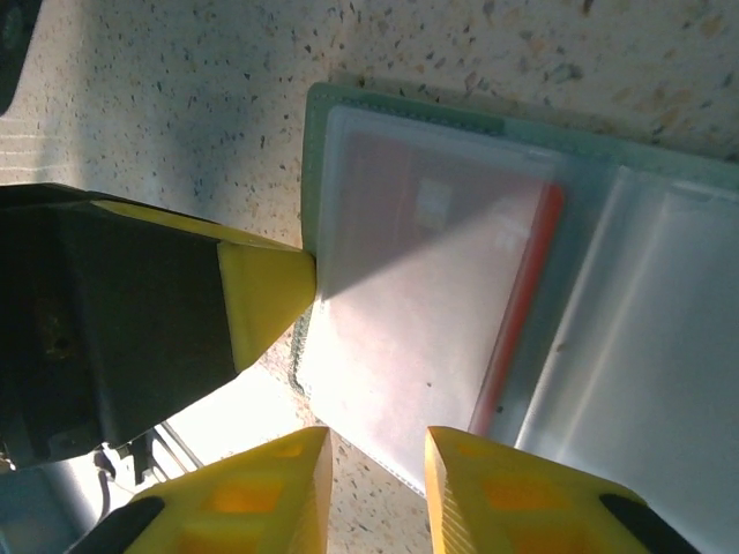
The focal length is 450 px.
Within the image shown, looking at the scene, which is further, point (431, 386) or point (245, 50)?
point (245, 50)

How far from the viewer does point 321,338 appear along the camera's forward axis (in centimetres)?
14.5

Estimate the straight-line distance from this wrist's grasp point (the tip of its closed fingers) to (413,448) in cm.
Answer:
3.6

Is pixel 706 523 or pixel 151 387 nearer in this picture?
pixel 706 523

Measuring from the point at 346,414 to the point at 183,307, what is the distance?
6.3cm

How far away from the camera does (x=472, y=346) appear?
0.105 meters

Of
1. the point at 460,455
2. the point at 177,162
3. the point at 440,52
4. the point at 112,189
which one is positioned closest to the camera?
the point at 460,455

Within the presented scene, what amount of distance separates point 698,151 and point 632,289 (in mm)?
26

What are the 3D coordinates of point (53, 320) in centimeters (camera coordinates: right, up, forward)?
(-7.2, -0.9, 10.2)

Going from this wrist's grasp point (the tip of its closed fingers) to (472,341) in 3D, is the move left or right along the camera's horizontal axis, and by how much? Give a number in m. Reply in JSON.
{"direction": "right", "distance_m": 0.022}

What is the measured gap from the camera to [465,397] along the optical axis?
0.359ft

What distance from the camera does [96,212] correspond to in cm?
9.7

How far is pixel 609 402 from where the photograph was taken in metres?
0.088

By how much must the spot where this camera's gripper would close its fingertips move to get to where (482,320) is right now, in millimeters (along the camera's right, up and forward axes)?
(24, 26, 9)

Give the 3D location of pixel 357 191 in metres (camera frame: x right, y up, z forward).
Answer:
(-0.004, 0.024, 0.120)

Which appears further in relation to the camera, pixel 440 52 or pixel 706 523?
pixel 440 52

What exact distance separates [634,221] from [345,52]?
0.085 meters

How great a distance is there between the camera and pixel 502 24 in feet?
0.303

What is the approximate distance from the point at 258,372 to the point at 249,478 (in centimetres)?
12.3

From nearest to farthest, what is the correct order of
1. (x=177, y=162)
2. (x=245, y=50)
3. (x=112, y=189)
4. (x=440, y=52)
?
(x=440, y=52)
(x=245, y=50)
(x=177, y=162)
(x=112, y=189)

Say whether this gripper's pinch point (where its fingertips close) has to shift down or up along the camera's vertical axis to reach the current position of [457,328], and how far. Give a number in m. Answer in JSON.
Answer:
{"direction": "up", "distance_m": 0.024}

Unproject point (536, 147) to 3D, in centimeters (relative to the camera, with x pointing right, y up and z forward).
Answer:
(3.3, 2.7, 9.1)

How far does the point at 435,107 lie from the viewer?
0.350 ft

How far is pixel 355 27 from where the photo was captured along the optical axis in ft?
0.383

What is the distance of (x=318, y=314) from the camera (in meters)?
0.145

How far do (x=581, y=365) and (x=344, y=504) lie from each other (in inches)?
4.60

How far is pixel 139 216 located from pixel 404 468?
9.8 centimetres
